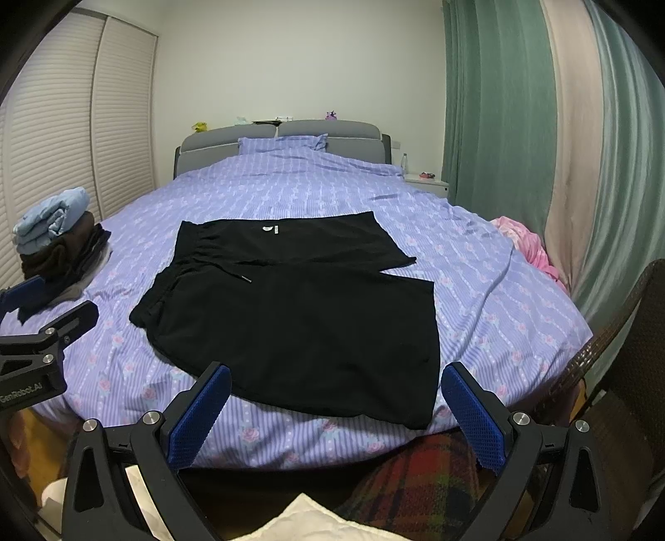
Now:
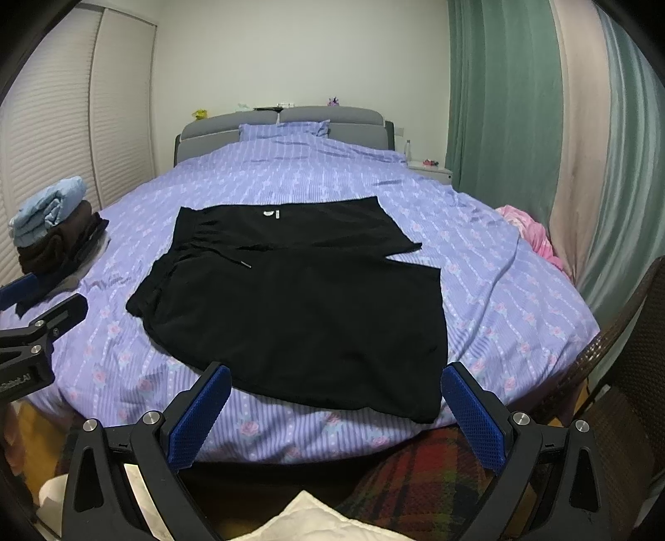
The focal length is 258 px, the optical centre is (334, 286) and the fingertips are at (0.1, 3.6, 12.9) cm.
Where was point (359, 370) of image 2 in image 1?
[355, 379]
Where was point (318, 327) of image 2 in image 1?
[315, 339]
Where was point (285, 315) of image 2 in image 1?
[284, 328]
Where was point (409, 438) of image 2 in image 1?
[403, 444]
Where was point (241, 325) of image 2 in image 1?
[241, 337]
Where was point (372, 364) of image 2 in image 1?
[367, 373]
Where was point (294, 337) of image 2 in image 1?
[293, 348]
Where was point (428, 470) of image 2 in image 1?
[422, 474]
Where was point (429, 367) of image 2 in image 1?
[422, 376]
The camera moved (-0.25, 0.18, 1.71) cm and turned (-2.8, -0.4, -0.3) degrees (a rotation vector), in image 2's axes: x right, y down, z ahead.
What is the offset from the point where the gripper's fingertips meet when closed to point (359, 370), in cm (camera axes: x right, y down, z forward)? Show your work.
Match in image 1: (355, 379)
Lens distortion: small
With the camera's turn undone = (355, 379) rotated by (2.8, 0.4, 0.3) degrees = (356, 365)
Parallax in y = 365 - 370 = -5 px, too small to triangulate
Depth ≈ 28.4 cm
Right of the camera ≈ 2.9 cm
Down from the camera ≈ 9.6 cm
Offset = (right, down, depth) - fingertips = (2.9, 9.6, 28.4) - (0.1, 3.6, 12.9) = (2.8, 6.0, 15.5) cm
Between the fingers? no
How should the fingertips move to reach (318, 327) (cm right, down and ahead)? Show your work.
Match in image 1: (315, 339)
Lens distortion: small
With the camera's turn undone = (315, 339) rotated by (2.8, 0.4, 0.3) degrees = (317, 326)
Parallax in x = 317 - 318 = -1 px, too small to triangulate
Depth ≈ 32.8 cm
Right of the camera = (x - centre x) * depth / focal length = (318 - 334) * 32.8 / 258 = -2.0 cm
Down from the camera = (y - centre y) * depth / focal length = (327 - 286) * 32.8 / 258 = 5.2 cm
Offset = (right, down, depth) - fingertips = (-2.0, 5.2, 32.8) - (0.1, 3.6, 12.9) = (-2.1, 1.6, 19.9) cm
Between the fingers? no
